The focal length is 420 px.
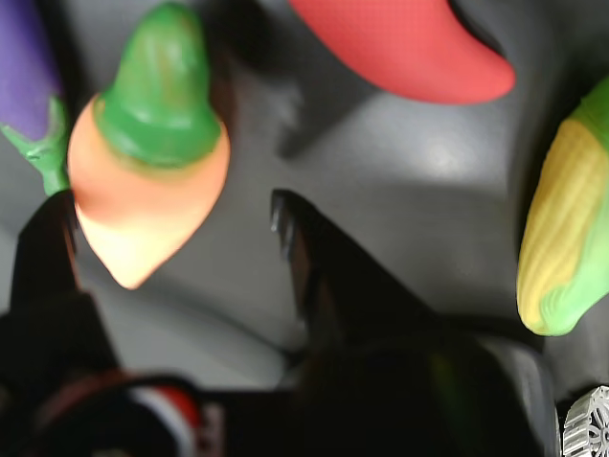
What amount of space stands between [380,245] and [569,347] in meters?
0.19

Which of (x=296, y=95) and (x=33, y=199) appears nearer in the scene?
(x=296, y=95)

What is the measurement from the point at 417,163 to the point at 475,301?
9.4 cm

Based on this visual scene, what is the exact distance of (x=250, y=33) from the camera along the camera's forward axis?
4.57 inches

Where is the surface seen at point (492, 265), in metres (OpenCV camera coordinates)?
(0.088, 0.017, 0.176)

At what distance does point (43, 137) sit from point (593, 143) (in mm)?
181

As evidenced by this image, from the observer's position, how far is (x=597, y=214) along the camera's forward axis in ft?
0.32

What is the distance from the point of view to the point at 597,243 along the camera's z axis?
0.10m

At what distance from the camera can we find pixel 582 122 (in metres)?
0.10

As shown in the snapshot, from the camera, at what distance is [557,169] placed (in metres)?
0.11

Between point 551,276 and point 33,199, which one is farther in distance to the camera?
point 33,199

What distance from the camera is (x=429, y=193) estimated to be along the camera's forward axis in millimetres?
152

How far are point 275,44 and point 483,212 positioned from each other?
103 mm

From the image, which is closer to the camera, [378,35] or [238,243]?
[378,35]

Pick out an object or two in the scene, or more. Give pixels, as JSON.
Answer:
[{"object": "carrot", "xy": [146, 182]}]

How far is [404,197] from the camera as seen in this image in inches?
6.13

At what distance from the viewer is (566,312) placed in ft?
0.42

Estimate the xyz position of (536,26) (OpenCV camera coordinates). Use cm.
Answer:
(7.4, -6.4, 9.9)
